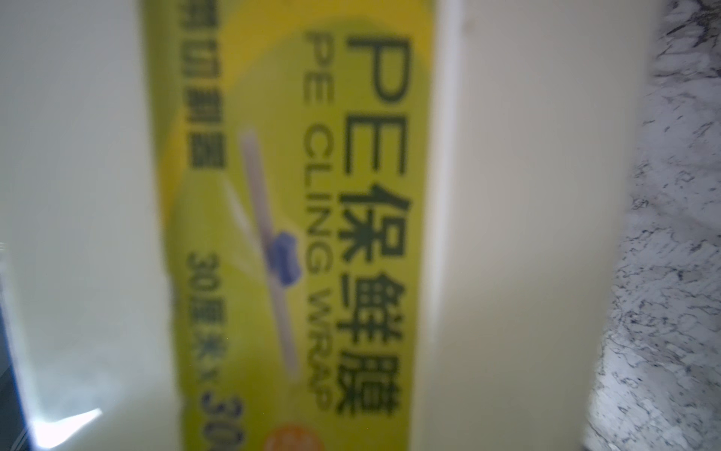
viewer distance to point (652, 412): 17.3cm
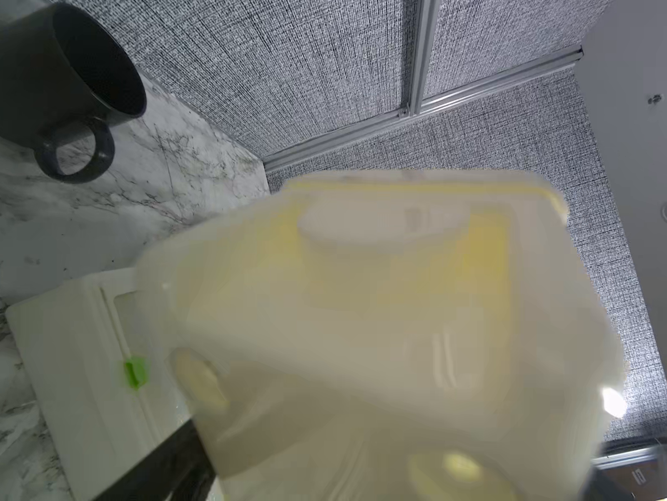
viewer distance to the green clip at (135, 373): 22.8cm
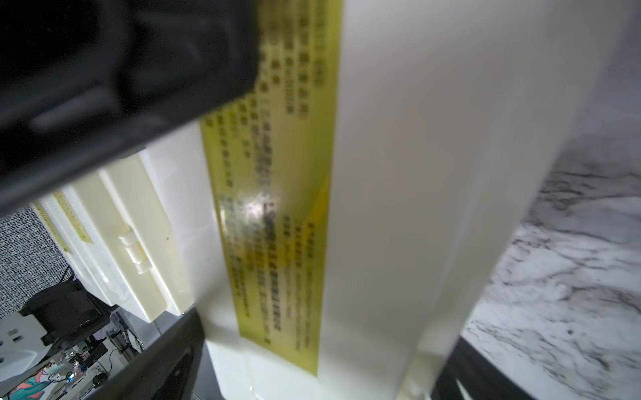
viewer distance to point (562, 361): 12.5cm
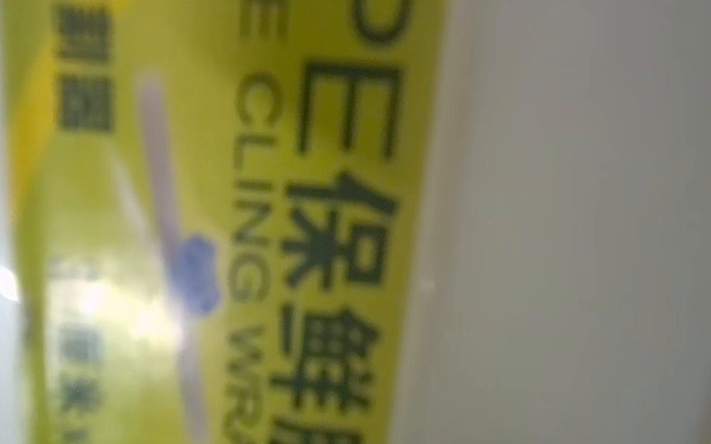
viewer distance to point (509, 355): 14.0cm
